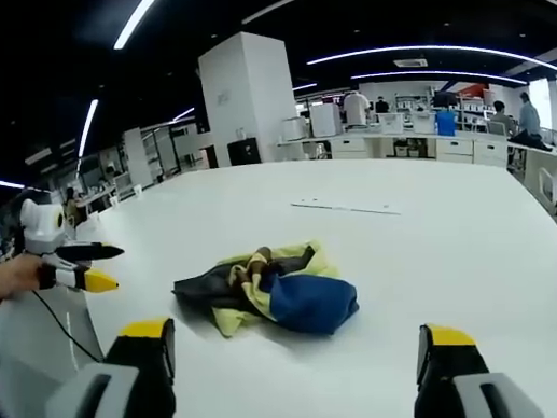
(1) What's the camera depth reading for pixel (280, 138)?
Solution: Depth: 2.89 metres.
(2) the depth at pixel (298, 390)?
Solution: 0.16 metres.
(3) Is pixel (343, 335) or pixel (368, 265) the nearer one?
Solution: Pixel (343, 335) is in front.
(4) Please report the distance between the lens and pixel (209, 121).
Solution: That's 3.29 metres.
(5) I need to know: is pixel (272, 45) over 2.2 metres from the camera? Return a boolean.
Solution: true
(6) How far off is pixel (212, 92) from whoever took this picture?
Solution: That's 3.03 metres.
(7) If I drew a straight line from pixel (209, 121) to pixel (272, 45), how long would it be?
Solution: roughly 1.56 metres
